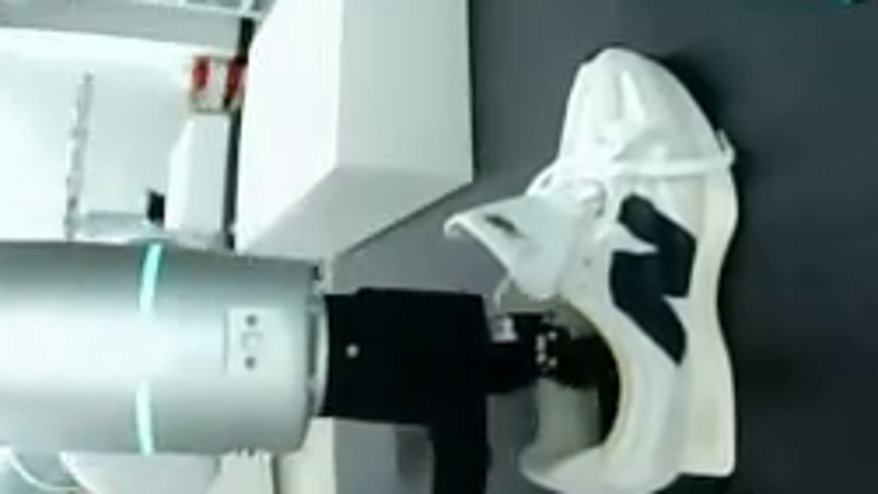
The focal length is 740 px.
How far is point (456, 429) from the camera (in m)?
0.353
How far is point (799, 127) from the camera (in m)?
0.395
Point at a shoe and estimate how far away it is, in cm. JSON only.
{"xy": [620, 236], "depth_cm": 41.1}
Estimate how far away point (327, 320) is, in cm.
33.4
